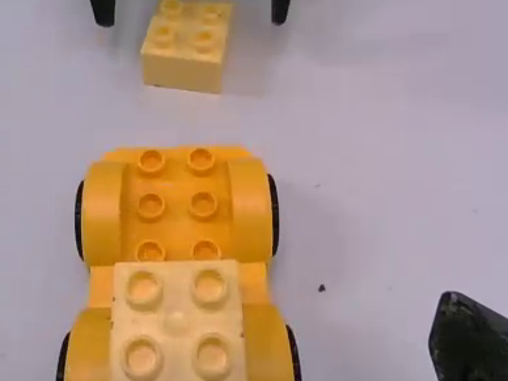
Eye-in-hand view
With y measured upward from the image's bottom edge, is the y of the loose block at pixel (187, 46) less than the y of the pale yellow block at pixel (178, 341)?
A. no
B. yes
A. no
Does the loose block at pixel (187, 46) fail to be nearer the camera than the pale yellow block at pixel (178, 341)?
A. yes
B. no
A. yes
